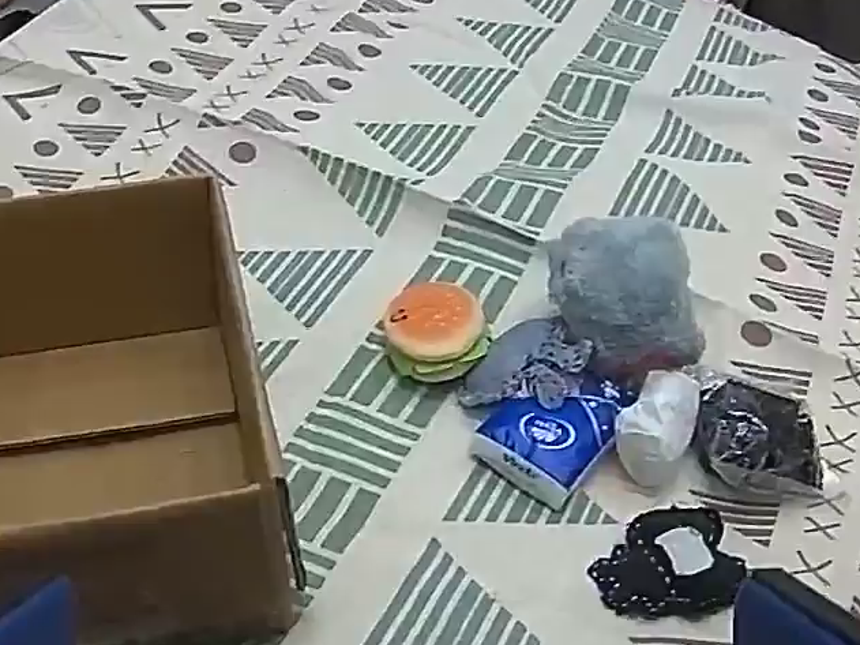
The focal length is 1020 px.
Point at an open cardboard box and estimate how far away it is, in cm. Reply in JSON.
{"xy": [74, 409], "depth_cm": 46.8}
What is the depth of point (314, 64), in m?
0.706
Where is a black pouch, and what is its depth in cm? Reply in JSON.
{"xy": [660, 562], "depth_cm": 41.4}
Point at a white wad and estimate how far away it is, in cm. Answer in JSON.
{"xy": [656, 426], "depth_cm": 44.0}
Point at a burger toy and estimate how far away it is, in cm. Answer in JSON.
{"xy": [438, 330], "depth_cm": 48.4}
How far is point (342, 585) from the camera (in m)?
0.410
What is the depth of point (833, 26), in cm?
114.0
